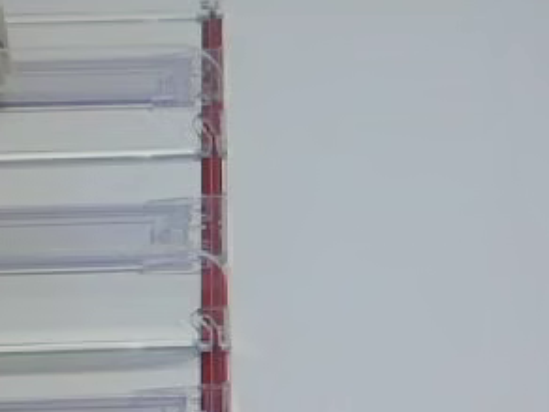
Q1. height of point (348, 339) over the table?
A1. 0.0 inches

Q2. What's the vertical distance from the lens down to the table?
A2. 11.5 inches

